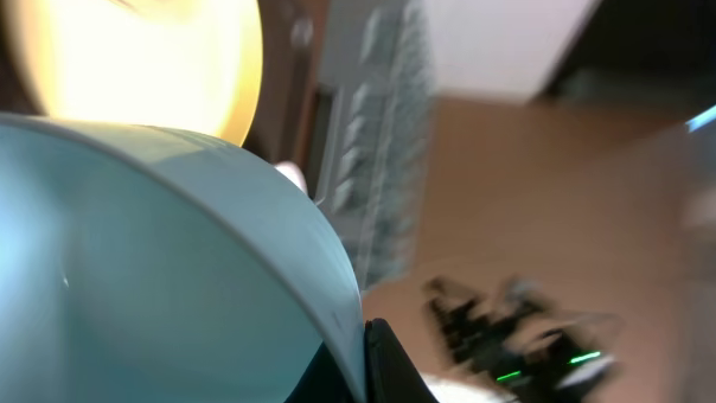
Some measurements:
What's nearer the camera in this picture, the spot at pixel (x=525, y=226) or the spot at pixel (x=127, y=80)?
The spot at pixel (x=127, y=80).
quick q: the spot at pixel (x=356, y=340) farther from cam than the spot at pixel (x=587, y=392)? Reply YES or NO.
NO.
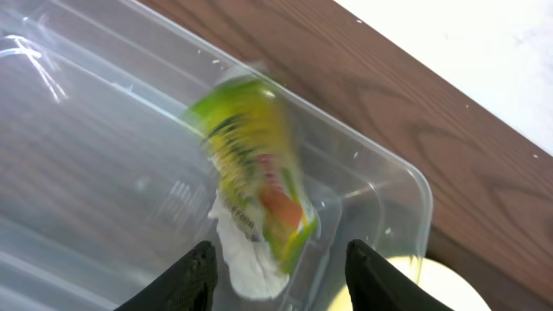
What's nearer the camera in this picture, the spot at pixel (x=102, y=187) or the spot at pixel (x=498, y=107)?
The spot at pixel (x=102, y=187).
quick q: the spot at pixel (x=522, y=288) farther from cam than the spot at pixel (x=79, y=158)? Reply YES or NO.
YES.
